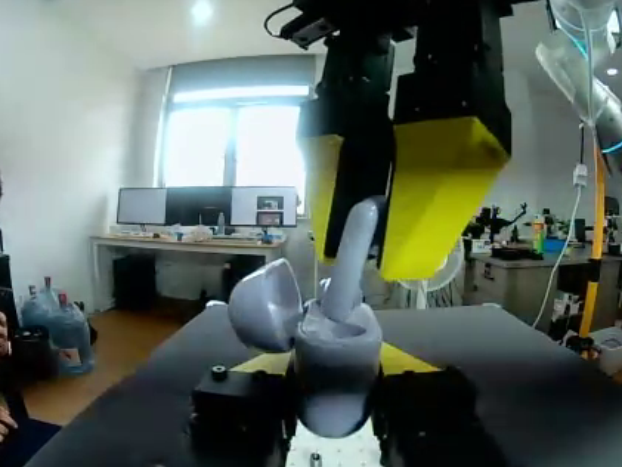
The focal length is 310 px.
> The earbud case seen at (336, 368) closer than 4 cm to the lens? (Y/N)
N
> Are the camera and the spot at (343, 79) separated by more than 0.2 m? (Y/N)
N
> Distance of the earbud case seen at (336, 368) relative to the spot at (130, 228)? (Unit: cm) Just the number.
300.0
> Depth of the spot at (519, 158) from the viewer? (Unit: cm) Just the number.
241.4
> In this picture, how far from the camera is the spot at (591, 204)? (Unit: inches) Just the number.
87.6
